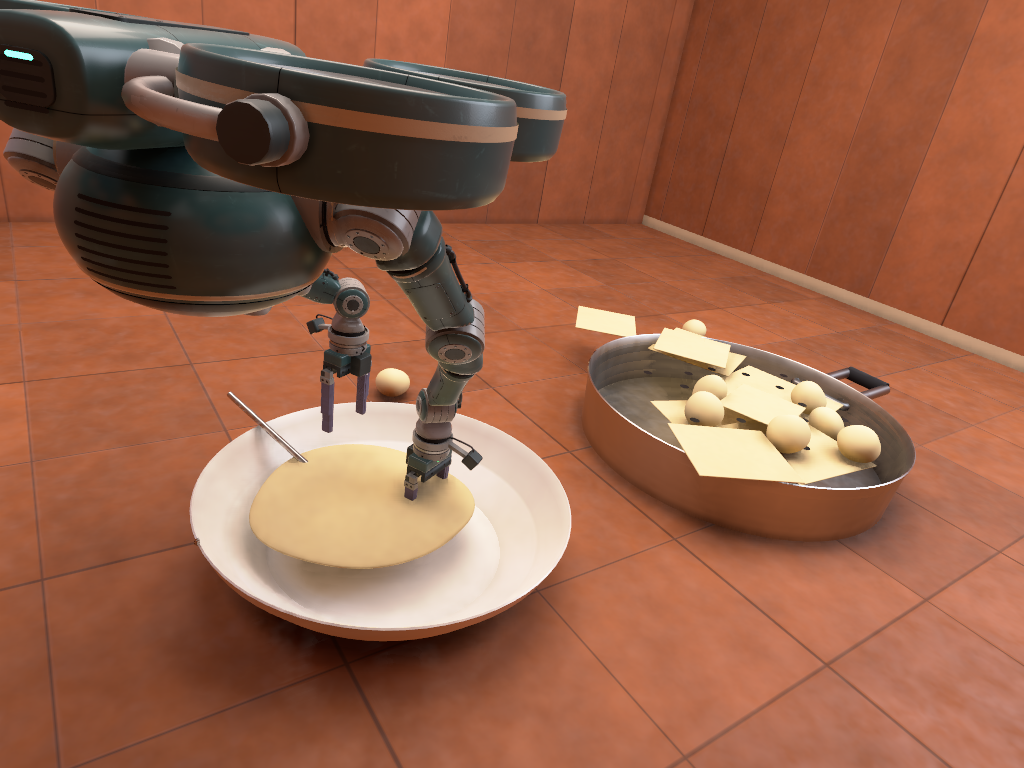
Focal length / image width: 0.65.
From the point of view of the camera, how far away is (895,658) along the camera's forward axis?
1.128 meters

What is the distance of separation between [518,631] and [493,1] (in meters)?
2.920

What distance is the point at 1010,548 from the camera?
149.0cm

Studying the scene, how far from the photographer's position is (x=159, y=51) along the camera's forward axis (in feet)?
1.669

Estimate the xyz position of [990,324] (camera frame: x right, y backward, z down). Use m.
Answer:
(1.943, -2.729, -0.242)

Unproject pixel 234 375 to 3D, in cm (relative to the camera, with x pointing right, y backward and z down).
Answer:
(-68.4, -165.6, -2.1)

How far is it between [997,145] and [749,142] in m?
1.152

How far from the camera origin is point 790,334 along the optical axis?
264.1 cm

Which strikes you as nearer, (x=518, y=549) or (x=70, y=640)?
(x=70, y=640)

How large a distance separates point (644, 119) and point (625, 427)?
2921 mm

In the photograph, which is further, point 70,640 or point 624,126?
point 624,126

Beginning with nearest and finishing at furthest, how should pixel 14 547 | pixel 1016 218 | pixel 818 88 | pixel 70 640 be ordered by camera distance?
pixel 70 640 → pixel 14 547 → pixel 1016 218 → pixel 818 88

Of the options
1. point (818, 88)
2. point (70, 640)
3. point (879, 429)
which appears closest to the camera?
point (70, 640)

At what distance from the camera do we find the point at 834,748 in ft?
3.116

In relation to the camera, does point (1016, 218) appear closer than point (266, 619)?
No

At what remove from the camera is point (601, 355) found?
1.827 m

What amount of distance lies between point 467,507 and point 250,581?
14.41 inches

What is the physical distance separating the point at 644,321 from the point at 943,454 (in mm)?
1045

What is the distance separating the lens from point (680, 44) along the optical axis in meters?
3.756

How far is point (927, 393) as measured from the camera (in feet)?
7.495

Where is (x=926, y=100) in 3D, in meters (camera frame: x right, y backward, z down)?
(1.735, -2.813, -1.186)

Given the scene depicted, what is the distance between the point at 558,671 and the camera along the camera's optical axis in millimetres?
997

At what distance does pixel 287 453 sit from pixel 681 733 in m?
0.830
